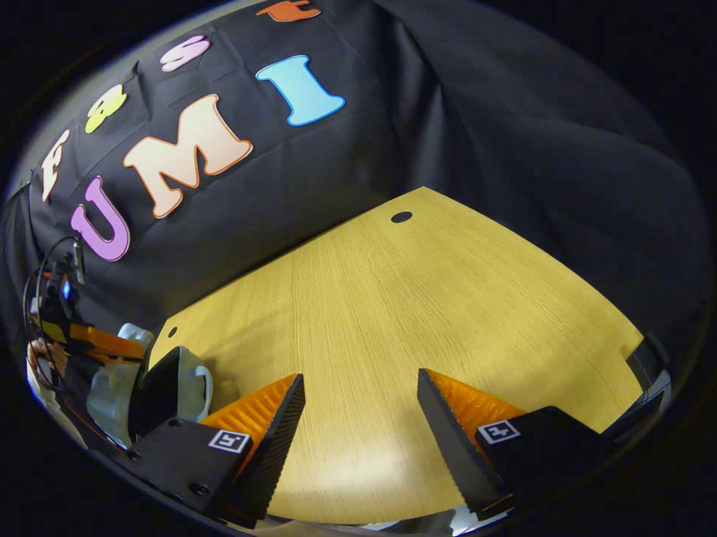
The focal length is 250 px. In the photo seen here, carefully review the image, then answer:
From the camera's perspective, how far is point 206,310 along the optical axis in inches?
23.83

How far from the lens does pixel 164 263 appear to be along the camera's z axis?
0.576 metres

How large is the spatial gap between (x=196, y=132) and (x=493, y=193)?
36.90 inches

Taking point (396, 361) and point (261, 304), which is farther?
point (261, 304)

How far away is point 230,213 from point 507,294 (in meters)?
0.678

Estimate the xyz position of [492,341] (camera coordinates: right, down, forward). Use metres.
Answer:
(0.168, 0.102, 0.254)

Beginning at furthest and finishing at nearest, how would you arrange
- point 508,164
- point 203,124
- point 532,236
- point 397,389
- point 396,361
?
1. point 532,236
2. point 508,164
3. point 203,124
4. point 396,361
5. point 397,389

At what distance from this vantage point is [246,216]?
609 mm

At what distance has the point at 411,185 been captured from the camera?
0.708 metres

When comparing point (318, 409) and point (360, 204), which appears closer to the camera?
point (318, 409)

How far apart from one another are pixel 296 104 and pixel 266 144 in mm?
157

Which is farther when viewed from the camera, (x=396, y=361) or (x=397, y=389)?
(x=396, y=361)

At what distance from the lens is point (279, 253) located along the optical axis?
2.291 feet

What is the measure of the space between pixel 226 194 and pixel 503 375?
0.730 metres

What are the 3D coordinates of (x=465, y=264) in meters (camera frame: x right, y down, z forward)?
(0.186, -0.009, 0.388)

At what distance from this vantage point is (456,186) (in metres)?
0.743

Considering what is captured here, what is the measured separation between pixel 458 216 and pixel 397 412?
46.6 centimetres

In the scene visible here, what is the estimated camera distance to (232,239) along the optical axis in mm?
625

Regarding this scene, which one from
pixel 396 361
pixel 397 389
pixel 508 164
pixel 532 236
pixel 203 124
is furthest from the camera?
pixel 532 236

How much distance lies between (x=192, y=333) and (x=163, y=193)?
0.467m

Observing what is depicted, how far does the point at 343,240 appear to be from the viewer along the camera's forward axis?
0.622 meters

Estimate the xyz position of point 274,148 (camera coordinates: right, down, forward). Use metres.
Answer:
(-0.222, -0.368, 0.540)

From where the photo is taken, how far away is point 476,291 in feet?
1.085
